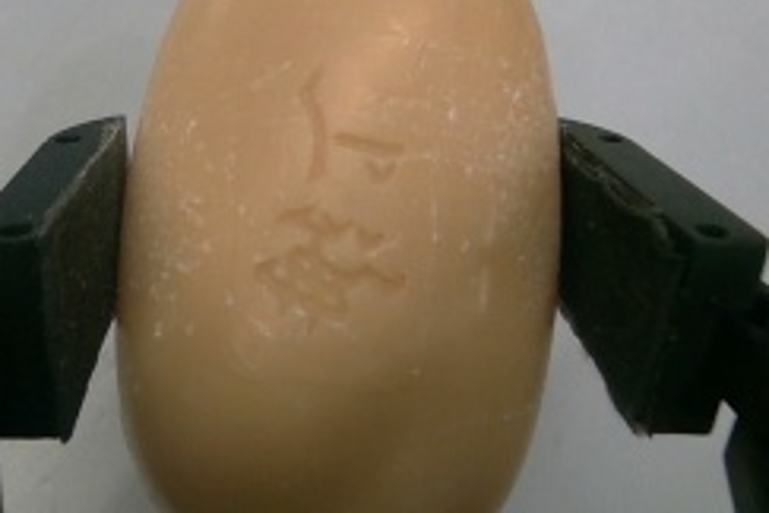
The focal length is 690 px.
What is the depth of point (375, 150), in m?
0.079
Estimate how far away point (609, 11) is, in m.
0.154
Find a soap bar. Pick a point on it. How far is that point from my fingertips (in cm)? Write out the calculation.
Where the fingertips would meet: pixel (318, 154), depth ≈ 10.8 cm
Soap bar: pixel (340, 242), depth ≈ 7.8 cm
Ahead = object depth - fingertip depth = 7.8 - 10.8 = -3.0 cm
Right of the fingertips ≈ 0.1 cm
Down from the fingertips ≈ 1.1 cm
Total distance = √(ahead² + right² + down²) = √((-3.0)² + 0.1² + 1.1²) = 3.2 cm
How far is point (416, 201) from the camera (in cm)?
7.9
